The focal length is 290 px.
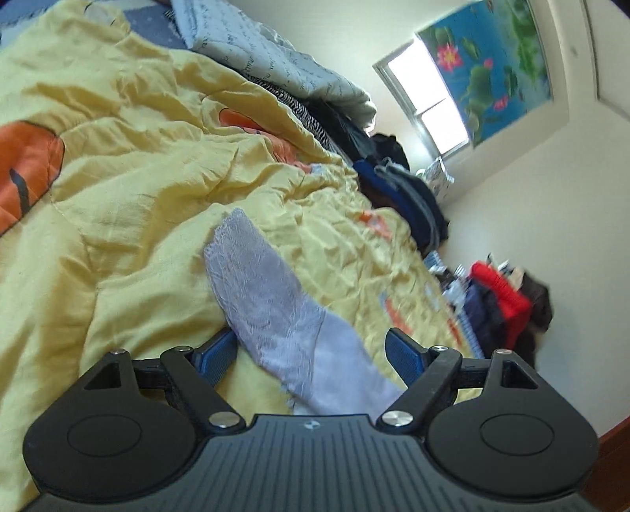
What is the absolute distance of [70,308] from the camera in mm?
81

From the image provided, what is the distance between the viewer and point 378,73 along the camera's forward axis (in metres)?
1.683

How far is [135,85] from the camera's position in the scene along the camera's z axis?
17.6cm

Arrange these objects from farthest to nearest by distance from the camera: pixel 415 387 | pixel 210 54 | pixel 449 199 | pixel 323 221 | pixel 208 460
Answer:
1. pixel 449 199
2. pixel 210 54
3. pixel 323 221
4. pixel 415 387
5. pixel 208 460

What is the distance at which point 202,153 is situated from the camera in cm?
21.6

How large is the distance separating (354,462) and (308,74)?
3.166 ft

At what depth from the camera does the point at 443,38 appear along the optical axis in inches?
56.97

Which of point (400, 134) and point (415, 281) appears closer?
point (415, 281)

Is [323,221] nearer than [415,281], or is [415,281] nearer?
[323,221]

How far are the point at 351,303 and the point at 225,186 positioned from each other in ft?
0.497

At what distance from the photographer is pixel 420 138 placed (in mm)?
2149

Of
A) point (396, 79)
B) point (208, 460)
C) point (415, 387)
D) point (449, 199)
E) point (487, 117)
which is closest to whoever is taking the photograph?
point (208, 460)

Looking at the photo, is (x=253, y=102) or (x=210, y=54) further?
(x=210, y=54)

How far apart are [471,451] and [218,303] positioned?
132 mm

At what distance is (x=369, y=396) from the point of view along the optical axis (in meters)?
0.216

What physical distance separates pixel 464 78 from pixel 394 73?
58.7 centimetres

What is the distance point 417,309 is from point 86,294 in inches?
18.70

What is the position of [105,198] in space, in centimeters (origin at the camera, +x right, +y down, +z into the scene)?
(-10.2, -3.2, 11.8)

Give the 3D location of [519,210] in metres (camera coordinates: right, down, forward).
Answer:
(1.964, -0.489, 2.240)

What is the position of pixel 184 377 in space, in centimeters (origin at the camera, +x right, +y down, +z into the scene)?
(-3.8, 3.4, 7.7)

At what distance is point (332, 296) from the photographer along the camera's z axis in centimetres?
25.3

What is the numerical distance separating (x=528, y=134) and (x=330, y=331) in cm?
317.6

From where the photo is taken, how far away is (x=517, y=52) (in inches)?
57.84
